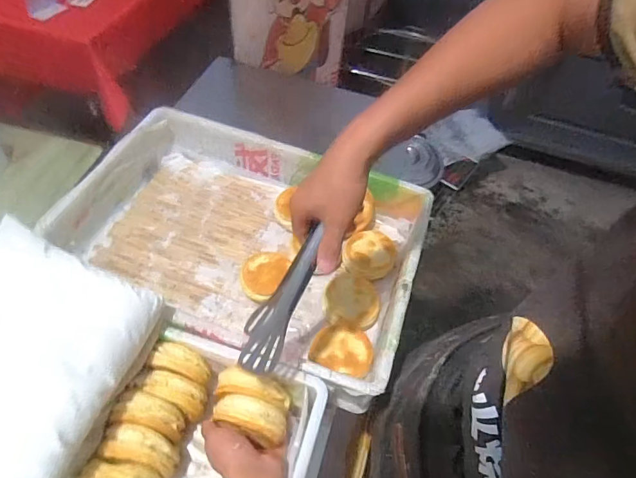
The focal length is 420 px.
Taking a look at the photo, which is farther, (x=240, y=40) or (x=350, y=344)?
(x=240, y=40)

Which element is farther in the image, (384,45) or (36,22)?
(384,45)

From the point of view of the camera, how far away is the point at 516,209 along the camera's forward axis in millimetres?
2202

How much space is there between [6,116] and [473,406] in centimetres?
216.3

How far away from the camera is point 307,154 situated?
84.0 centimetres

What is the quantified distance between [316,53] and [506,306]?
4.335 ft

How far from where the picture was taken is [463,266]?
1.98m

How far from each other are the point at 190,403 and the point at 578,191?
2.34m

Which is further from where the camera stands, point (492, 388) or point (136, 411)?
point (136, 411)

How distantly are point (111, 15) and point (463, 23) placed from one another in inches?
70.41

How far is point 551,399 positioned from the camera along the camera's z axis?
0.28 meters

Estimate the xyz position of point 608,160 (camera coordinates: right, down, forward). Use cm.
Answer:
(150.6, -40.6, 219.4)

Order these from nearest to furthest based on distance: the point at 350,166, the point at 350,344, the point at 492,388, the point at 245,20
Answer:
the point at 492,388
the point at 350,166
the point at 350,344
the point at 245,20

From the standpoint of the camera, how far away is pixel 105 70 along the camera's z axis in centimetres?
166.8

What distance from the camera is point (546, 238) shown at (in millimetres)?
1990

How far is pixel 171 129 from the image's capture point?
2.872 feet

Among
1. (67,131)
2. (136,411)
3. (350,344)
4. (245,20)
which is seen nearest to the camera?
(136,411)

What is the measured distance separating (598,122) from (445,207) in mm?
822

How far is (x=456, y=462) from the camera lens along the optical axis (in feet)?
1.27

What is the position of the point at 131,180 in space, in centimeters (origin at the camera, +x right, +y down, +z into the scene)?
(-38.5, -12.0, 87.3)

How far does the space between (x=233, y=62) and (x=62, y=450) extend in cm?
126.6

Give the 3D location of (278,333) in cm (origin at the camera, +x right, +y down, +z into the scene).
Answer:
(-4.6, 10.8, 48.3)

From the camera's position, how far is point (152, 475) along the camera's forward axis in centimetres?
52.3
